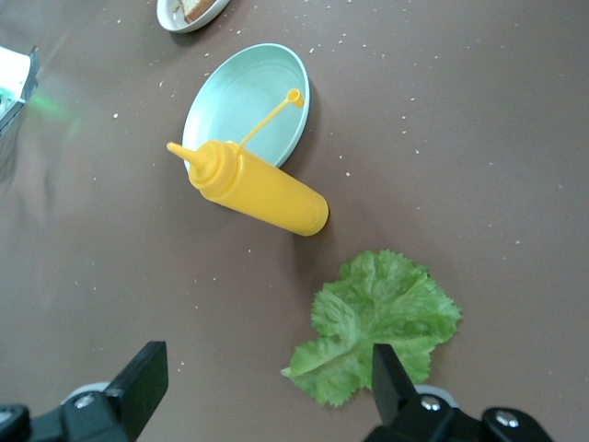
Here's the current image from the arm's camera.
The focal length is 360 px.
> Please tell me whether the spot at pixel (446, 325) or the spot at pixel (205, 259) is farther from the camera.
The spot at pixel (205, 259).
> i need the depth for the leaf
30.3 centimeters.
